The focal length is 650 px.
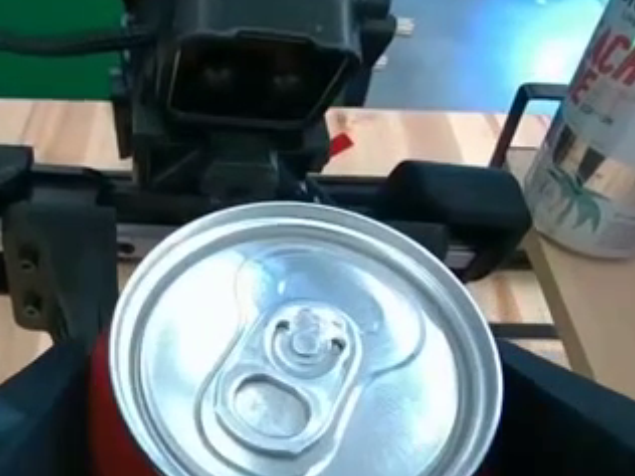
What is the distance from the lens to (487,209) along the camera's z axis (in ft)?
0.67

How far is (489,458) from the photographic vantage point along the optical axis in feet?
0.29

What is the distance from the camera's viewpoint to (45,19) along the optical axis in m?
1.29

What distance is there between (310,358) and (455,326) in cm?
2.2

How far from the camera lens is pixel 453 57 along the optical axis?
7.709ft

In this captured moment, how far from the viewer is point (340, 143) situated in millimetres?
548

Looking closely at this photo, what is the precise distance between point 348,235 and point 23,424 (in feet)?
0.18

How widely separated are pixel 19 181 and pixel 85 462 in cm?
10.4

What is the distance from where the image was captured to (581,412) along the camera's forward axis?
0.265ft

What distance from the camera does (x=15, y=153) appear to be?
171 mm

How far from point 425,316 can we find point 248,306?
0.085 ft

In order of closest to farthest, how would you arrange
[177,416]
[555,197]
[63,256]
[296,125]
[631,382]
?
[177,416] → [63,256] → [296,125] → [631,382] → [555,197]

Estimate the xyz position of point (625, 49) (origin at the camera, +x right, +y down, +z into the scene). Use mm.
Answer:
(98, -61, 224)

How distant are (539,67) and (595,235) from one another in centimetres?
228.2

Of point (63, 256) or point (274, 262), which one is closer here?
point (274, 262)

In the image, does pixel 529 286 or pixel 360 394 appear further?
pixel 529 286

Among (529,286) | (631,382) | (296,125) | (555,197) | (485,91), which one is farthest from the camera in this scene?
(485,91)

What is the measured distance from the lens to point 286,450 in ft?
0.26

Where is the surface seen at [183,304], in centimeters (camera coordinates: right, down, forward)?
(-1.9, 0.9, 9.1)

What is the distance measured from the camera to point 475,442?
0.09m

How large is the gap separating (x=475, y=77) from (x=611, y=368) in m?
2.16

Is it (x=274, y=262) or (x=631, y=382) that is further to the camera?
(x=631, y=382)

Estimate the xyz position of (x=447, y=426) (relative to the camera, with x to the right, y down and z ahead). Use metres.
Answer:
(0.017, 0.025, 0.087)
